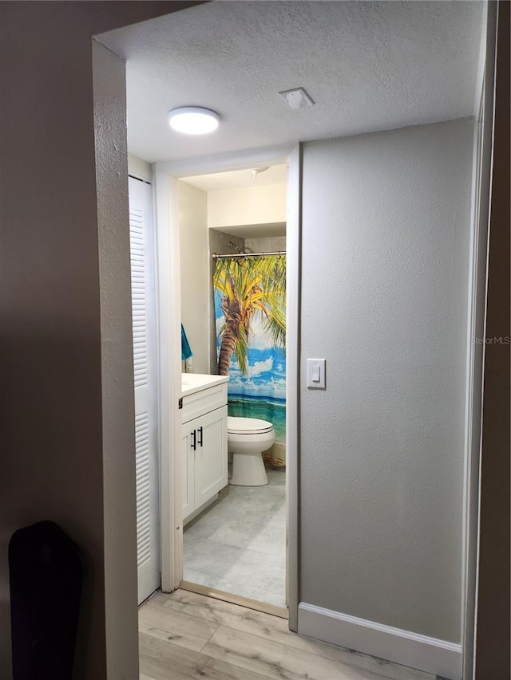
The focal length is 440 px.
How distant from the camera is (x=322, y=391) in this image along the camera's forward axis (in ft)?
6.21

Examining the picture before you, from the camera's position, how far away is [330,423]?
188 cm

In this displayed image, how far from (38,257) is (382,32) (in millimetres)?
1083

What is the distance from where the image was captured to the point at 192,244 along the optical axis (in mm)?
3537

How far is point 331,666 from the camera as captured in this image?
70.1 inches

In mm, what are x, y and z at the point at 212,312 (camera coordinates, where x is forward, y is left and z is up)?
(3914, 381, 242)

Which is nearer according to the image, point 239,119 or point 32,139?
point 32,139

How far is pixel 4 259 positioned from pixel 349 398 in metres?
1.35

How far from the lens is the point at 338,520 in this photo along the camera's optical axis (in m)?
1.89

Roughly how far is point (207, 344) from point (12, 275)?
264 cm

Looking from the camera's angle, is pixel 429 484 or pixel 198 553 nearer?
pixel 429 484

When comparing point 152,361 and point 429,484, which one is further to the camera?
point 152,361

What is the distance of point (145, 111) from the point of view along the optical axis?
1.54m

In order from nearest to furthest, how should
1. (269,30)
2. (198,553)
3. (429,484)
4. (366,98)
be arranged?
(269,30), (366,98), (429,484), (198,553)

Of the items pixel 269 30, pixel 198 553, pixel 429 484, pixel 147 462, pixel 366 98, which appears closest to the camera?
pixel 269 30

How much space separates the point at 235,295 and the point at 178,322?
5.33 feet

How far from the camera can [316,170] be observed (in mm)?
1854

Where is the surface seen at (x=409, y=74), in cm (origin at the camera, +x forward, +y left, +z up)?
(130, -46, 79)

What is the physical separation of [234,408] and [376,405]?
2272 mm

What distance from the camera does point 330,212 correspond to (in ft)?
6.03

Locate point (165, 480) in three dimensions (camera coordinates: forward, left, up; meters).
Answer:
(2.25, 0.46, -0.72)

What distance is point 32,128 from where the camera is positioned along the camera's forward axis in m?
1.23

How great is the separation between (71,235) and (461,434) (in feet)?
5.01
